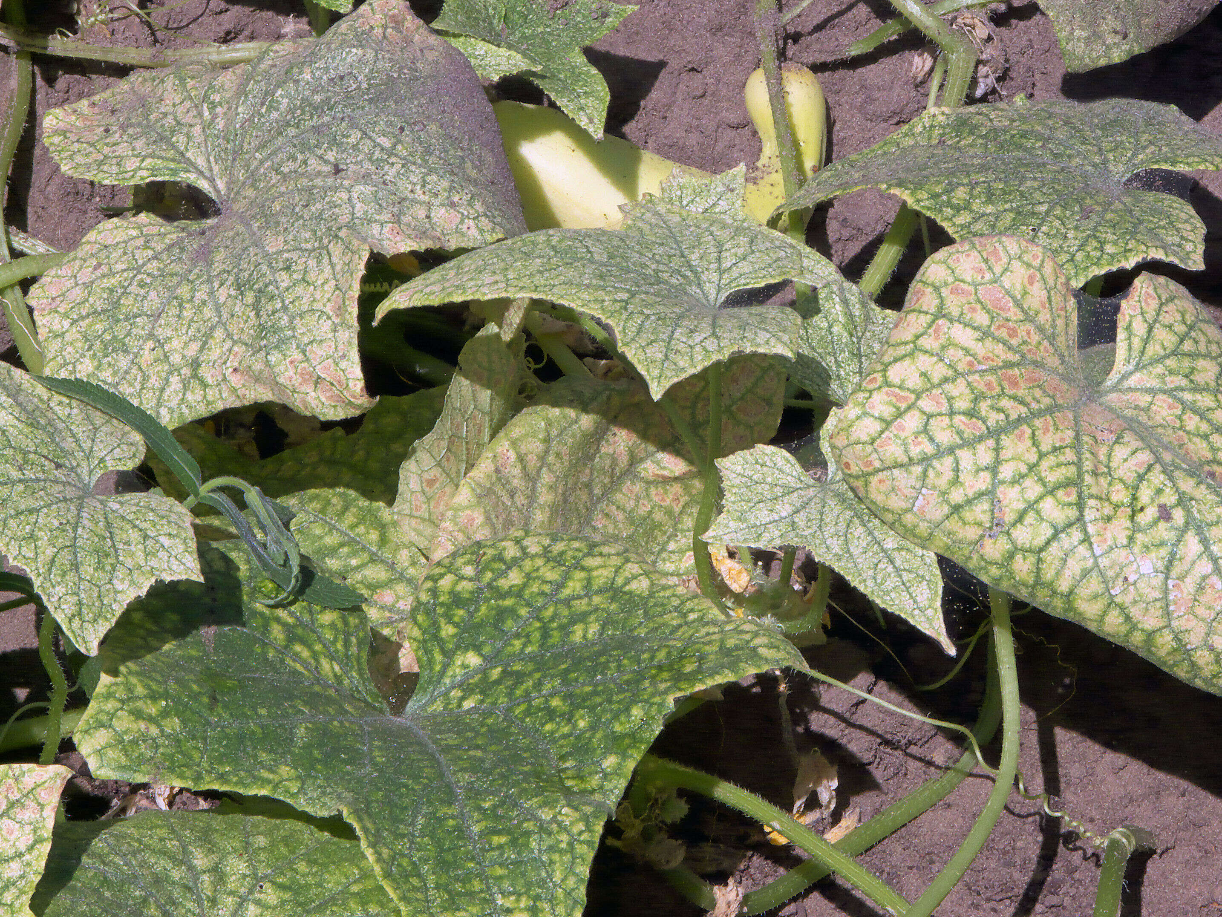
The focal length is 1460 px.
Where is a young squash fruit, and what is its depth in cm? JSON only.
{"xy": [799, 128], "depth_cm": 52.1}
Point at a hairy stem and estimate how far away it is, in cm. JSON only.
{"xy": [889, 252], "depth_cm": 49.1}
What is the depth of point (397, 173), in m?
0.43
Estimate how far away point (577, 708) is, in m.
0.39
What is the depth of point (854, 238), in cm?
54.2
